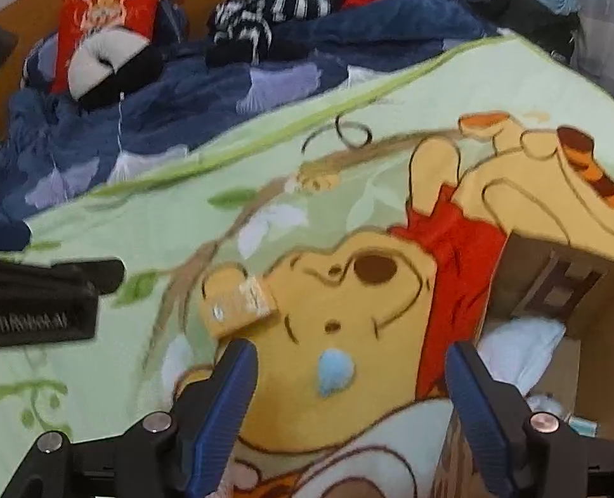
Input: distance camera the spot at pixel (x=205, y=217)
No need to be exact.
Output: 60 centimetres
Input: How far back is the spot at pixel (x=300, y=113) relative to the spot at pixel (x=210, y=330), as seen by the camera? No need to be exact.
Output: 25 centimetres
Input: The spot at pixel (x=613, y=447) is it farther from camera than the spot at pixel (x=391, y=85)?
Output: No
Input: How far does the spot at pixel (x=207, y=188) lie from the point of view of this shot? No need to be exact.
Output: 64 centimetres
